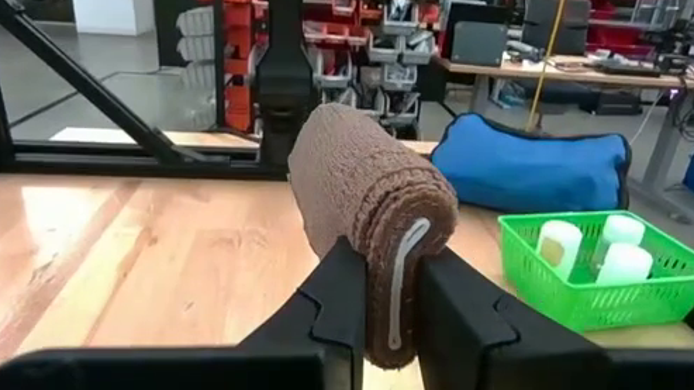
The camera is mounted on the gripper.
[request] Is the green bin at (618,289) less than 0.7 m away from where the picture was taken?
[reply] yes
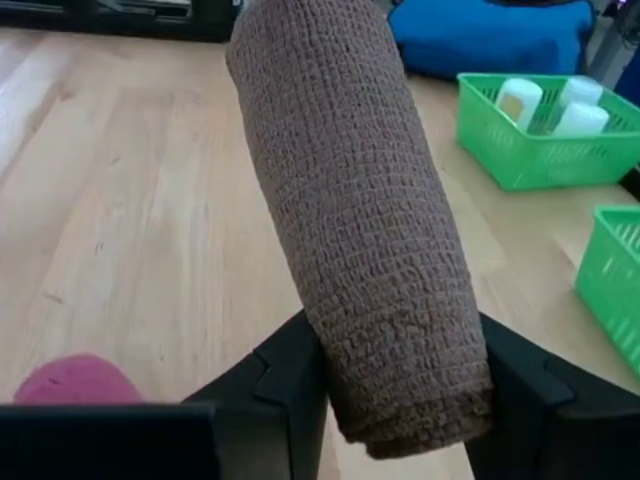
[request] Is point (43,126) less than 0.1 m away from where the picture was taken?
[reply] no
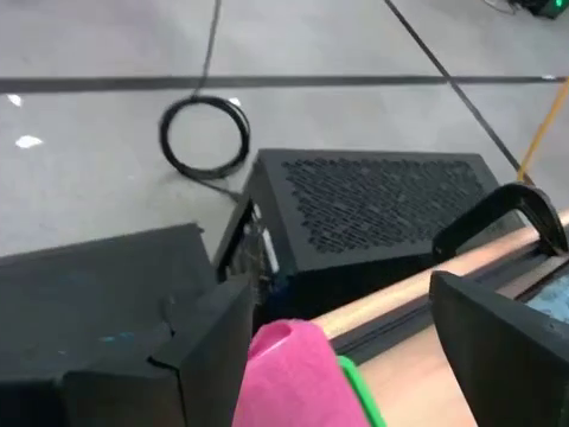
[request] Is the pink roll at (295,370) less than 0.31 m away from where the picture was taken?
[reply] yes
